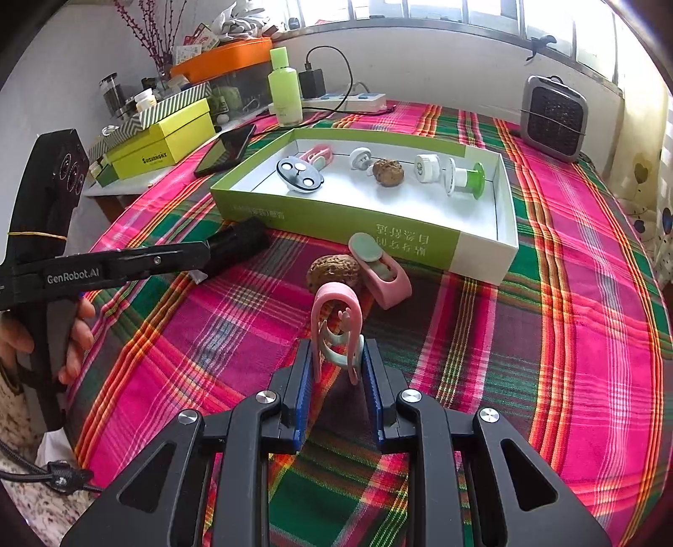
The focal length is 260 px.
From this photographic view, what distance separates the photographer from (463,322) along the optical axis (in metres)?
0.138

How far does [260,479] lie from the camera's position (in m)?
0.049

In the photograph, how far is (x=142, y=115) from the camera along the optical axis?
30.0cm

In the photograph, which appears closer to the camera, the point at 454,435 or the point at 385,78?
the point at 454,435

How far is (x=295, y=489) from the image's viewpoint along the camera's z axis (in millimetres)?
93

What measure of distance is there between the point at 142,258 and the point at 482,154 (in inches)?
11.61

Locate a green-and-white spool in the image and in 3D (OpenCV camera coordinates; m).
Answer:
[465,179], at (0.114, -0.090, 0.192)

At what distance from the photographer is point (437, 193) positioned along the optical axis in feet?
0.705

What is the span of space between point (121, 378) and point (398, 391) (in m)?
0.194

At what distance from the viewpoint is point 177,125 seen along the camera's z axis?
0.366 meters

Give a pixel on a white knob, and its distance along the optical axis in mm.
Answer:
(361, 158), 237 mm

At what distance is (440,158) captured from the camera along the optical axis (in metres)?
0.232

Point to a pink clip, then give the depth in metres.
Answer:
(337,324), 0.122 metres

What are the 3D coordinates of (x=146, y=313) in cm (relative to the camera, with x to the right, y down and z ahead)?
(-15.6, 2.6, 17.3)

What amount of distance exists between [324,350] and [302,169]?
0.171 meters

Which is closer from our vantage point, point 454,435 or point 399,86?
point 454,435

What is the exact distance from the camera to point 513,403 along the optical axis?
0.336ft

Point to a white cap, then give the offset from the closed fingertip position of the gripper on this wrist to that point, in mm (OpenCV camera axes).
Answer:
[427, 167], offset (84, -141, 79)

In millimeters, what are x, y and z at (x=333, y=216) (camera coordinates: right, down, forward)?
(0, -43, 168)

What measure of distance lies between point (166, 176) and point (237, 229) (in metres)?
0.332

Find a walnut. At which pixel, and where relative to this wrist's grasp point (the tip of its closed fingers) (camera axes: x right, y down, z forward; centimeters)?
(335, 272), offset (-0.1, -4.2, 1.1)

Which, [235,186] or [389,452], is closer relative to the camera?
[389,452]
